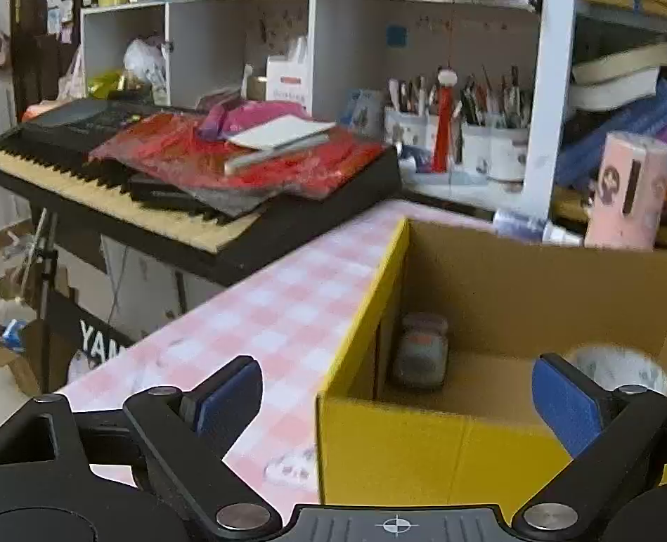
Which lies at a shorter distance from the camera: the keyboard seen at <93, 190> or the box seen at <391, 448>?
The box.
Check whether the distance from the camera to the car seen at <422, 349> is below 20 cm. Return a boolean.
False
How far into the scene is the tape seen at <616, 370>, counting from the camera? I need it in centimetres.
36.6 cm.
how far the box seen at <391, 448> from pixel <634, 237>
I need it in centimetres.
43.4 cm.
